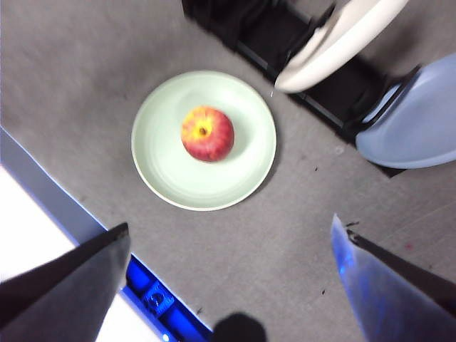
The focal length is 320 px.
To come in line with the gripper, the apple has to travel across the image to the right.
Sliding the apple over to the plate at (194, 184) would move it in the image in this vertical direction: down.
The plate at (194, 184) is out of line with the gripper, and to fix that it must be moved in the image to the right.
